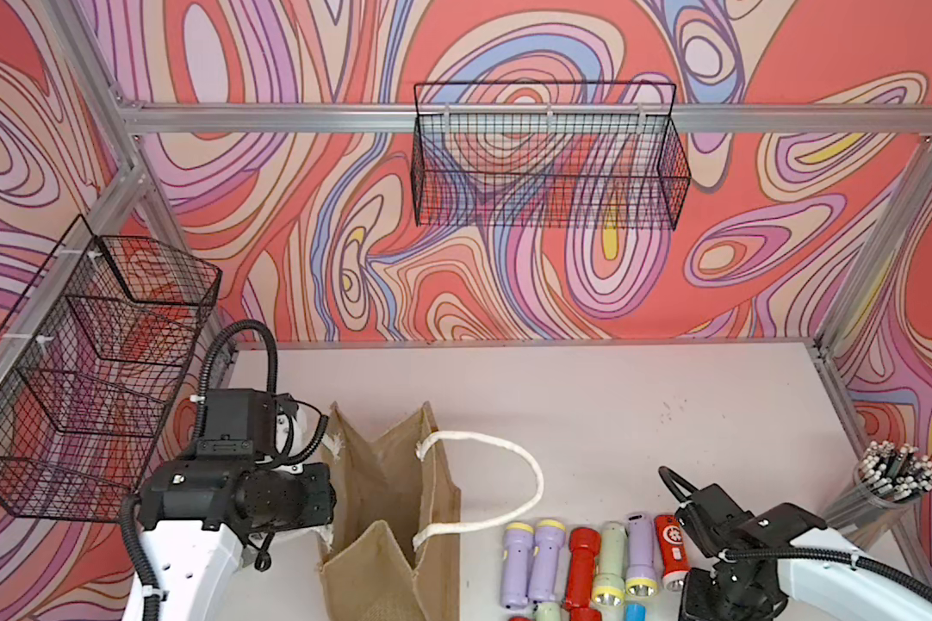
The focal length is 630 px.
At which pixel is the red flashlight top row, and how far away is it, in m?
(586, 543), 0.925 m
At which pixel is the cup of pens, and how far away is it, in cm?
(894, 470), 86.4 cm
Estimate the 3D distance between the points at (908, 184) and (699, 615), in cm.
75.6
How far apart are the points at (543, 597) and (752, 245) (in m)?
0.706
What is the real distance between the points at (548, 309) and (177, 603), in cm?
89.6
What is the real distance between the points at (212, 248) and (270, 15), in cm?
40.7
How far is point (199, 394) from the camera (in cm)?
57.4
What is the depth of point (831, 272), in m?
1.145
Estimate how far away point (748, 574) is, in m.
0.621
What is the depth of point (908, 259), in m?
1.032
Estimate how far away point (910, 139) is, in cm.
94.1
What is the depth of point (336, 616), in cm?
77.9
